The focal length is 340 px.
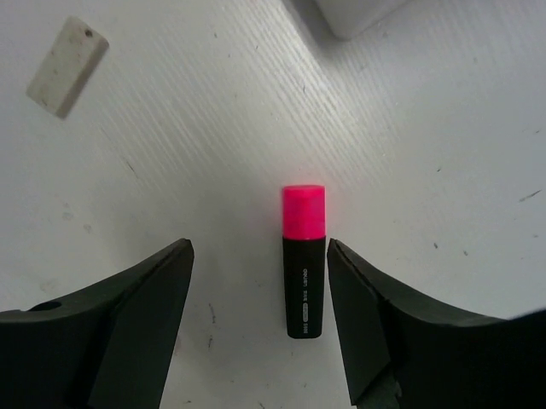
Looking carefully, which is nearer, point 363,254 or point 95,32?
point 95,32

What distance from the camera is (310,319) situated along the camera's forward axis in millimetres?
224

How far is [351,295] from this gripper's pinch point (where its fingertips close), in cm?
5.4

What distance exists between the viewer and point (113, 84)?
20.4 cm

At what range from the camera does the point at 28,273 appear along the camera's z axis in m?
0.229

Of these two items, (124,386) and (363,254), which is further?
(363,254)

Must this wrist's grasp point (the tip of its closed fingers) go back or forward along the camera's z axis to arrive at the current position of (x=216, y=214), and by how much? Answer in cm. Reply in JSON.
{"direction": "forward", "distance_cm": 7.2}

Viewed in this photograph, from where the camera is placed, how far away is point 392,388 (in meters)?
0.073

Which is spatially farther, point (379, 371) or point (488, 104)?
point (488, 104)

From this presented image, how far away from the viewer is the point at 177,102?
206mm

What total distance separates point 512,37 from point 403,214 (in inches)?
4.89

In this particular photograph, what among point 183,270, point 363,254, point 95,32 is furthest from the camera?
point 363,254

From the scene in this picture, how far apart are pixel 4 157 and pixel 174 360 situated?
0.179 metres

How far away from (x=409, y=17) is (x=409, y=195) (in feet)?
0.355

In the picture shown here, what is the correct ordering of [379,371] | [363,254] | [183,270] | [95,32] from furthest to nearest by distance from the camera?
[363,254] → [95,32] → [183,270] → [379,371]

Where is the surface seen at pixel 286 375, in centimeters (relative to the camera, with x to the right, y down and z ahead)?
(1.0, 12.3, 24.7)

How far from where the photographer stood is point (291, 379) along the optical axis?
0.248m

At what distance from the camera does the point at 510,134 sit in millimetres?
212

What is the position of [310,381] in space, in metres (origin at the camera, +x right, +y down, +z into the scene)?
(0.028, 0.129, 0.248)

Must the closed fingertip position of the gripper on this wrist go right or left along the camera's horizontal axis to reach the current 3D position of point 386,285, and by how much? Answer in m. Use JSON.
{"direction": "right", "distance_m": 0.038}

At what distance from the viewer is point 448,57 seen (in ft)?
0.663

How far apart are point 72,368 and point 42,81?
193mm

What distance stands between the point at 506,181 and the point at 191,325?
236 millimetres

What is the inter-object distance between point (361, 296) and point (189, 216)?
0.496 ft

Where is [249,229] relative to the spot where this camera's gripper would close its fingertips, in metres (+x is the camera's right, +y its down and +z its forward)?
(-0.010, -0.003, 0.074)

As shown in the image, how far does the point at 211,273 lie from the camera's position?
230 mm

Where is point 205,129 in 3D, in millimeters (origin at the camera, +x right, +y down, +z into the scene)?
(-43, -50, 210)
